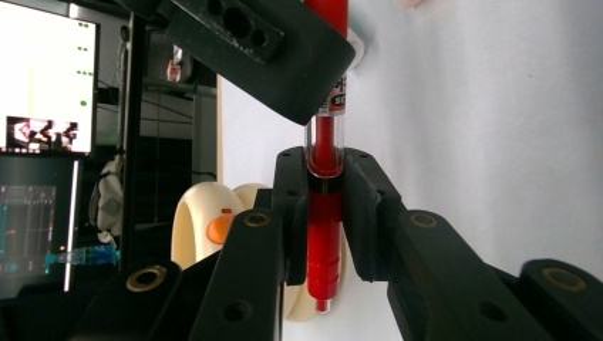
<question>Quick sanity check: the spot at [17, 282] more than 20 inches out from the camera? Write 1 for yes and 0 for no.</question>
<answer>1</answer>
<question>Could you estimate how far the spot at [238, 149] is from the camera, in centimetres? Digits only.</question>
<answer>39.4</answer>
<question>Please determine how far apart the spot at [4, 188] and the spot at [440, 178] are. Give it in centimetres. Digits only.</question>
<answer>161.9</answer>
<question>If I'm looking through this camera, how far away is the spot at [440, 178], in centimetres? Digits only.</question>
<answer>15.5</answer>
